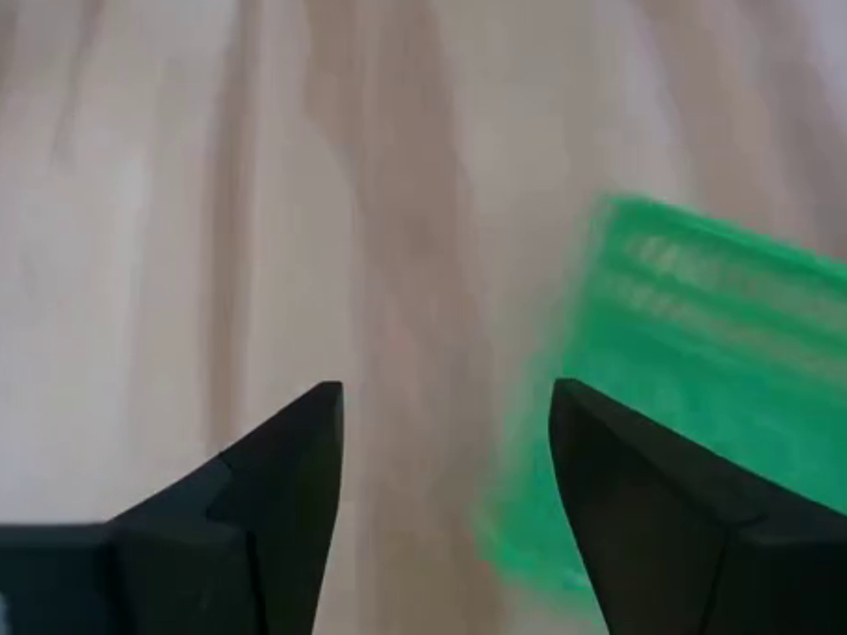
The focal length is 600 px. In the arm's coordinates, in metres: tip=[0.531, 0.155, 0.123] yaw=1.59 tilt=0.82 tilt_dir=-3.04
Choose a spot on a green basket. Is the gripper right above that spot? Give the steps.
Green basket: pixel (738, 413)
Going straight down, the gripper lands at: (445, 502)
Error right in the picture ≈ 0.112 m
Error up in the picture ≈ 0.031 m
Picture right, in the arm's axes = (cos(yaw), sin(yaw)) = (cos(1.59), sin(1.59)) = (-0.019, 1.000)
Picture up, in the arm's axes = (-sin(yaw), cos(yaw)) = (-1.000, -0.019)
Move = error right × picture right + error up × picture up = 0.112 × (-0.019, 1.000) + 0.031 × (-1.000, -0.019) = (-0.033, 0.111) m
Target = tip + move = (0.531, 0.155) + (-0.033, 0.111) = (0.498, 0.266) m
Length of the move = √((-0.033)² + 0.111²) = 0.116 m
Lined up (within 0.02 m)? 0.116 ≥ 0.02, so no
